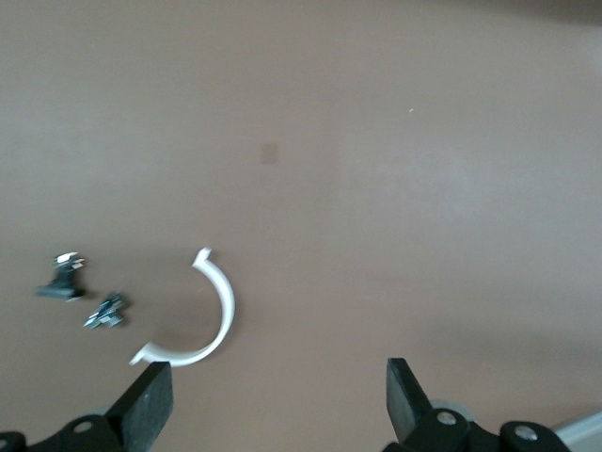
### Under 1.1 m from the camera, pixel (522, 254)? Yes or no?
Yes.

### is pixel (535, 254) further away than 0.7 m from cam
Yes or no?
No.

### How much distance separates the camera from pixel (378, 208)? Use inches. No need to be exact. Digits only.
21

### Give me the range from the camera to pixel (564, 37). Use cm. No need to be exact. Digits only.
53

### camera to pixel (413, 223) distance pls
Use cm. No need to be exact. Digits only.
54

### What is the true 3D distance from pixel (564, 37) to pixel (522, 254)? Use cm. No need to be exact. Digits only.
32

